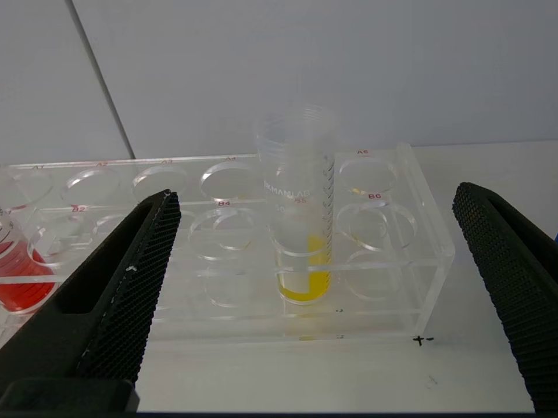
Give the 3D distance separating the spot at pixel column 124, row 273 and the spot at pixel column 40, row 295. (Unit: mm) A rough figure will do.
approximately 141 millimeters
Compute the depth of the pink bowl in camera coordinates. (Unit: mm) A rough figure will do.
not in this picture
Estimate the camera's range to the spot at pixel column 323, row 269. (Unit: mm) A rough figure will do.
approximately 163 millimeters
